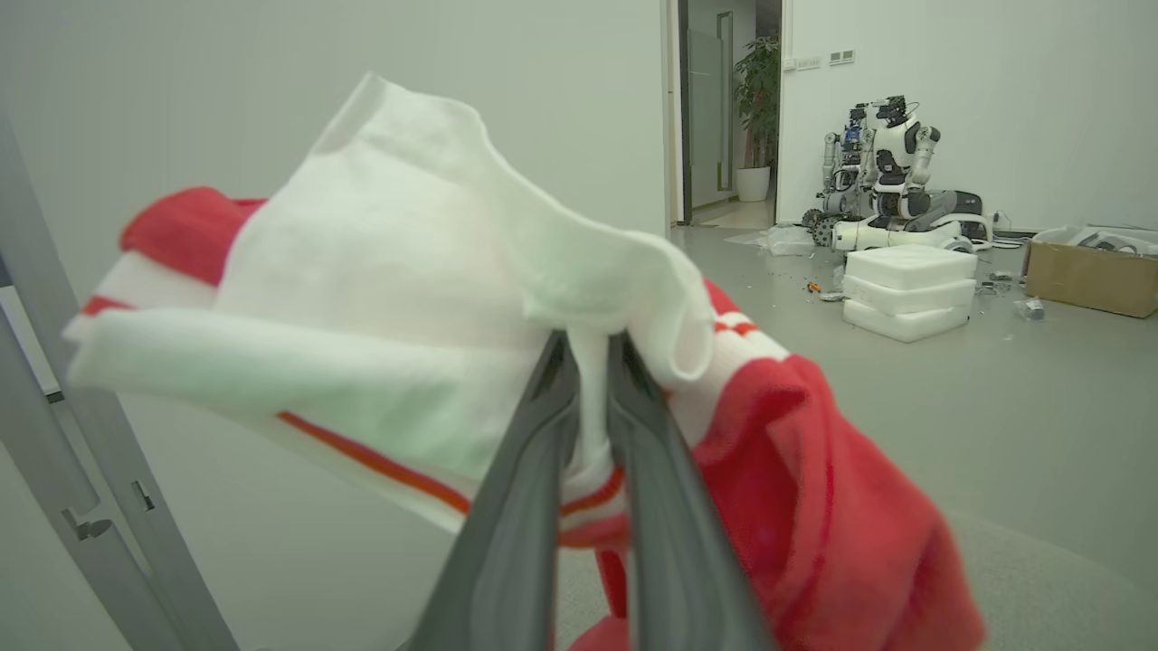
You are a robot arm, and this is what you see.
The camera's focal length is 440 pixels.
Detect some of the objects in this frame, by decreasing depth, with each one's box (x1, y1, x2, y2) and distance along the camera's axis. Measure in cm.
1. clear plastic bag: [766, 226, 816, 256], 342.1 cm
2. white humanoid robot: [812, 96, 998, 252], 276.4 cm
3. clear plastic bag: [1014, 297, 1045, 322], 191.3 cm
4. white foam block: [843, 275, 975, 315], 184.6 cm
5. white foam block: [843, 300, 970, 343], 179.8 cm
6. white foam block: [846, 244, 977, 289], 176.8 cm

